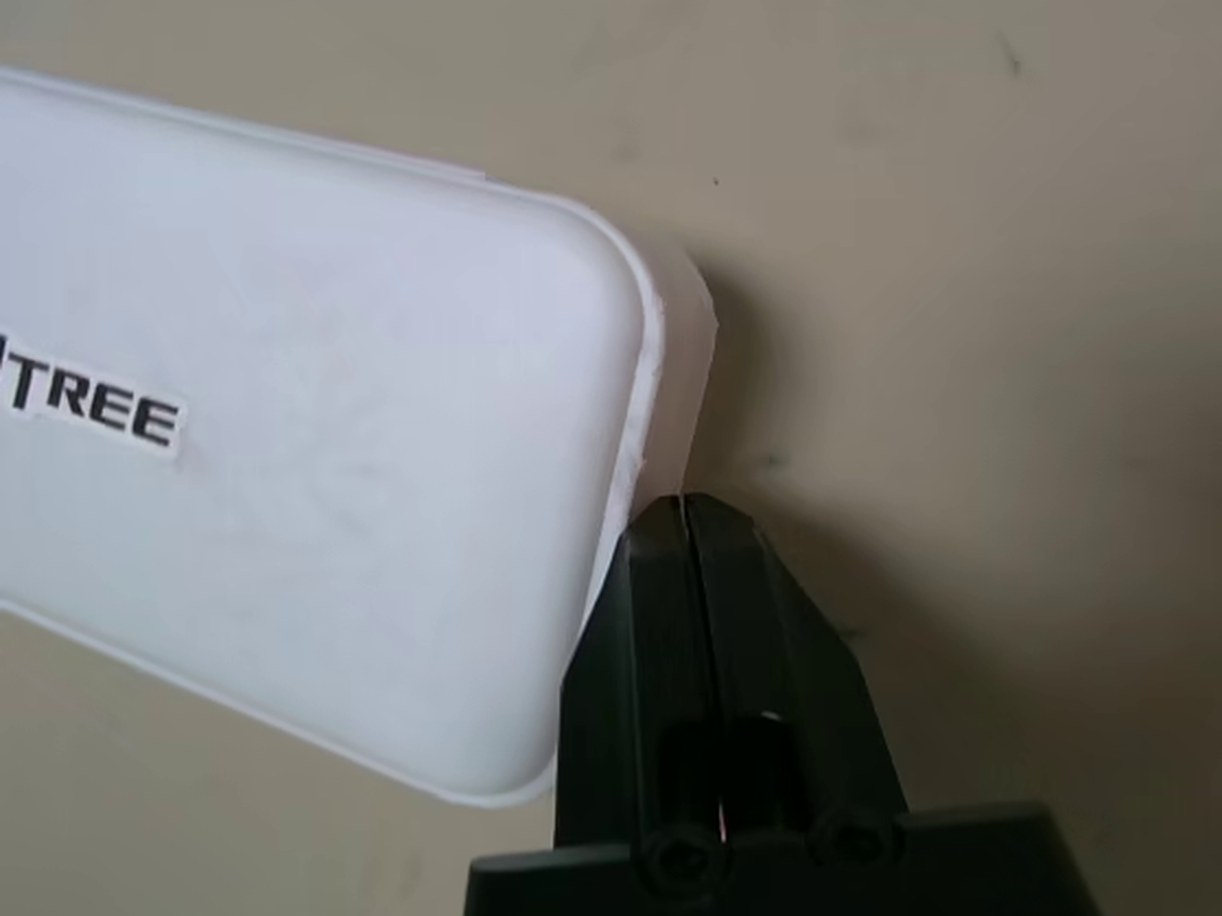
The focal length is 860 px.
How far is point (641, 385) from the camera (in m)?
0.124
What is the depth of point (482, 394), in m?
0.121
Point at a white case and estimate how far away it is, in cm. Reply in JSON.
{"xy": [346, 416], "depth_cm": 12.5}
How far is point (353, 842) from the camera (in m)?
0.197
